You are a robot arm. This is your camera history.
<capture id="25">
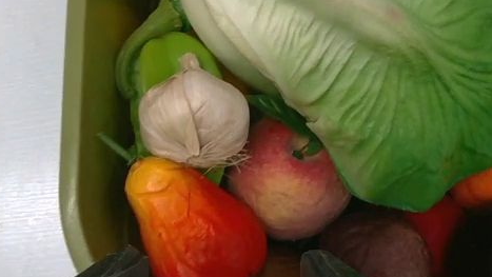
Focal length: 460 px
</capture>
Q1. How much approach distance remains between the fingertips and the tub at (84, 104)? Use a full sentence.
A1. Only counting the approach direction, the tub at (84, 104) is forward of the fingertip plane by 69 mm.

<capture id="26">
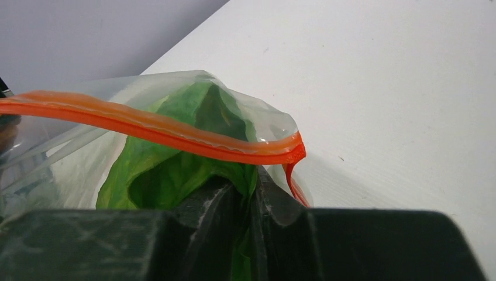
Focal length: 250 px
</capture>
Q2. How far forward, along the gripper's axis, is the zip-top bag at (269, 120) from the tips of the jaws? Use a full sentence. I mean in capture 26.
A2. Depth-wise, along the approach, the zip-top bag at (269, 120) lies in front of the fingers by 173 mm.

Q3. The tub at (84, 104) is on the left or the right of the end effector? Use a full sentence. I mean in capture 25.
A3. The tub at (84, 104) is positioned to the gripper's left.

